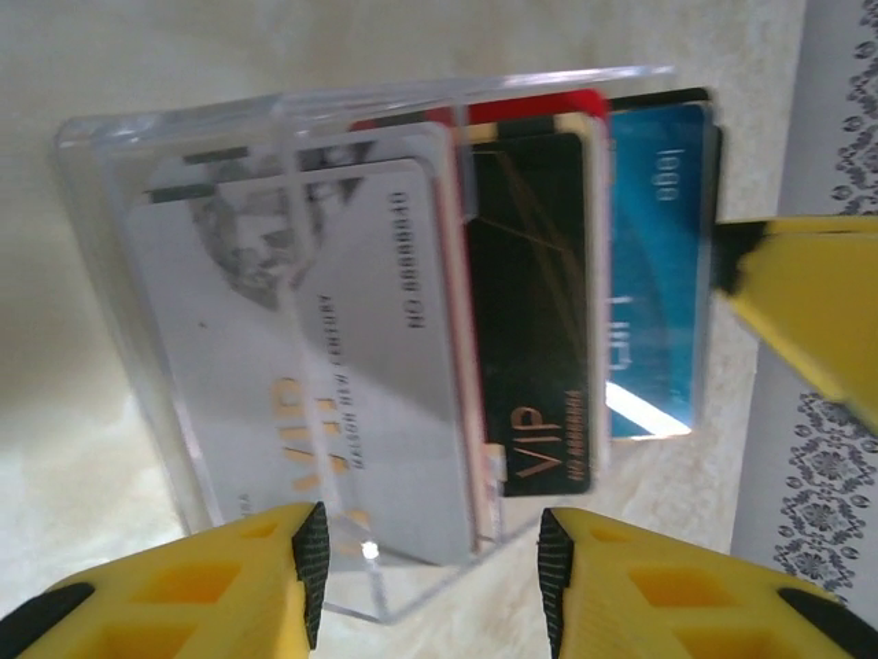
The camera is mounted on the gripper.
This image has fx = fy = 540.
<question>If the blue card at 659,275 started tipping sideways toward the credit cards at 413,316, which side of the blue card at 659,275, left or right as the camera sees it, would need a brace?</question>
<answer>left</answer>
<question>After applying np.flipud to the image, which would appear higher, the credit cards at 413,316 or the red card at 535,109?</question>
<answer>the credit cards</answer>
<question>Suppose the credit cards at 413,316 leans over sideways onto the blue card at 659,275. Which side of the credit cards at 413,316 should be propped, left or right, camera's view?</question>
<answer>right</answer>
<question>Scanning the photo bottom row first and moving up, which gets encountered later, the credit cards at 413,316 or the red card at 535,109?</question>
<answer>the red card</answer>
